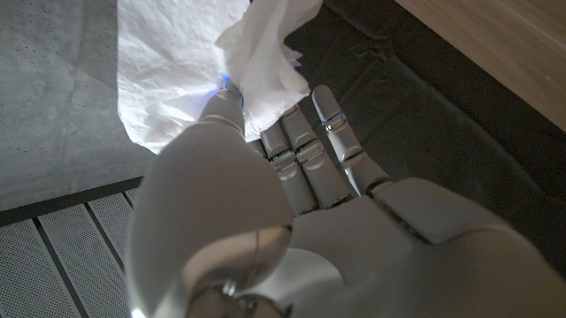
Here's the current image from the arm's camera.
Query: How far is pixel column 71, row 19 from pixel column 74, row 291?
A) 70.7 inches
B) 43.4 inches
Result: B
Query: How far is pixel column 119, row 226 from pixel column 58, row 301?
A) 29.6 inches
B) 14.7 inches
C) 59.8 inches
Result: B
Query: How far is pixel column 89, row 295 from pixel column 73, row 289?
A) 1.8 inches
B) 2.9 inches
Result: B
